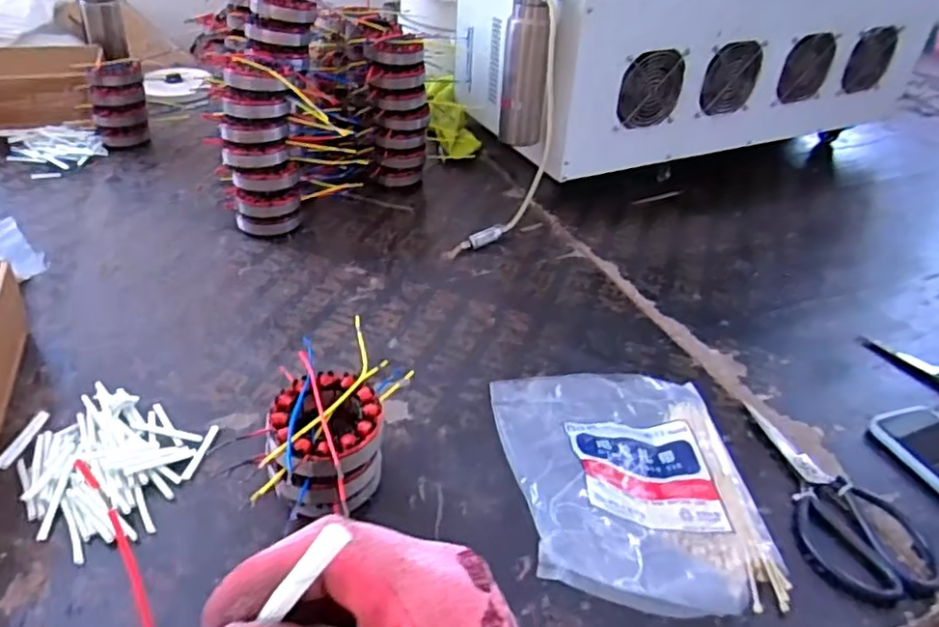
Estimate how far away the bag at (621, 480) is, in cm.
54.0
